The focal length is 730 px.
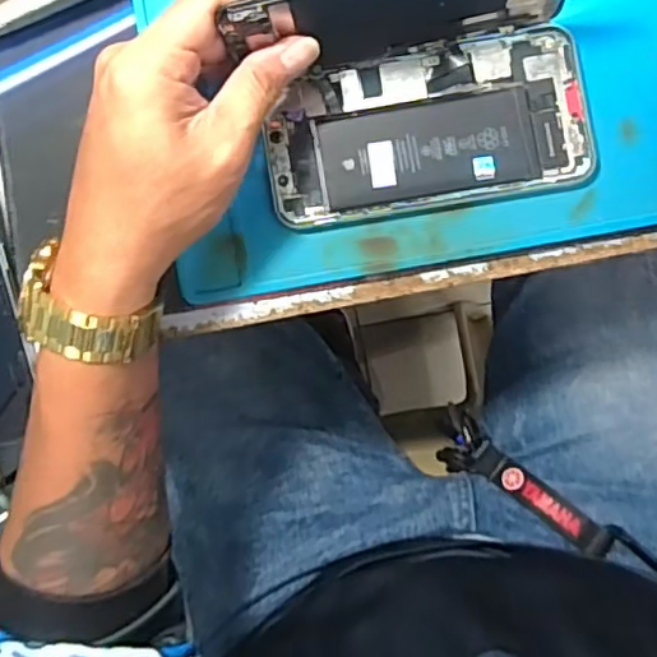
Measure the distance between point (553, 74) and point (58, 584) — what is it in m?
0.315

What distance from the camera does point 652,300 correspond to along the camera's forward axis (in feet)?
1.644

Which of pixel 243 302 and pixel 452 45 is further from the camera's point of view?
pixel 243 302

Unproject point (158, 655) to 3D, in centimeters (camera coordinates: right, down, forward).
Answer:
(-7.9, 14.2, 36.7)

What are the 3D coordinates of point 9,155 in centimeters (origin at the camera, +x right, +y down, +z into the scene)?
(-16.3, -8.9, 35.0)

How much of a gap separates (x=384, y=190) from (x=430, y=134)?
3.4 cm

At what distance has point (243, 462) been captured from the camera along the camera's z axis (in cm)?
55.9

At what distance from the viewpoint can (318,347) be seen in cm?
61.8

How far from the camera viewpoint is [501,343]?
0.567 meters

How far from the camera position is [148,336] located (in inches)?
13.07

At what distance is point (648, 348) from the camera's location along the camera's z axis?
19.74 inches

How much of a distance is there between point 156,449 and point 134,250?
0.368ft

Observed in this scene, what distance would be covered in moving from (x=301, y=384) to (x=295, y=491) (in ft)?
0.258

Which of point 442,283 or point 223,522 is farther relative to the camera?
point 223,522

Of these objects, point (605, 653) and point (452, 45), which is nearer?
point (452, 45)

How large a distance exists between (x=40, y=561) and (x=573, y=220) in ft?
0.921

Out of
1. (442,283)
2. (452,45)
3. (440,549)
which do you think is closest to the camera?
(452,45)

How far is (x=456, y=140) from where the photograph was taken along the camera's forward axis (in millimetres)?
331

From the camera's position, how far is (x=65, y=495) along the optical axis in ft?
1.072

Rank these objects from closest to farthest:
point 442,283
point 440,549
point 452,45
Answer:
point 452,45
point 442,283
point 440,549

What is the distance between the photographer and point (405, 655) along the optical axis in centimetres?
40.3

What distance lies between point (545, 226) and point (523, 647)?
19.5 cm

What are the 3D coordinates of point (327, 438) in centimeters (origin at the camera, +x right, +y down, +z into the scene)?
(-0.3, 7.4, 57.3)
